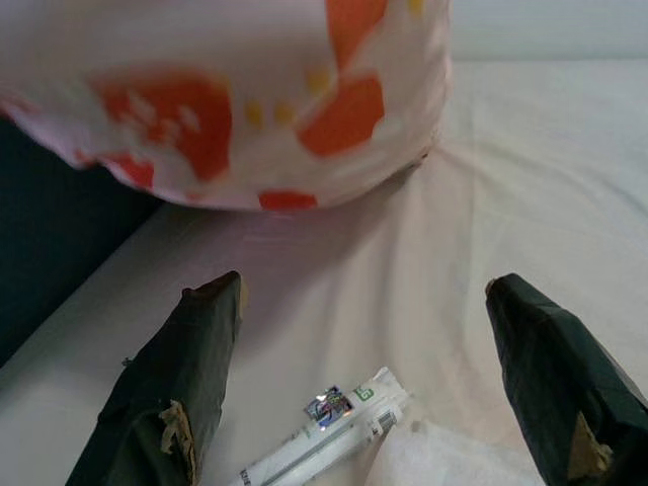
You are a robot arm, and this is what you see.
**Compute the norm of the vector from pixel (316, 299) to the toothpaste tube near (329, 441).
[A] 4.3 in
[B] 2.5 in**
A

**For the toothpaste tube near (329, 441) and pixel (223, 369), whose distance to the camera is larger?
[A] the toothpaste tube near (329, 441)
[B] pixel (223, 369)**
A

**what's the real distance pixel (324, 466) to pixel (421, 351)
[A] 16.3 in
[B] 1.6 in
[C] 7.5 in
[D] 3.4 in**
D

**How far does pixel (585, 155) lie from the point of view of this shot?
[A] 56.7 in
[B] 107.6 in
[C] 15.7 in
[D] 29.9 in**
C

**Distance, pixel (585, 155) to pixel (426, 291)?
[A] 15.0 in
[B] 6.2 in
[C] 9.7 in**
C

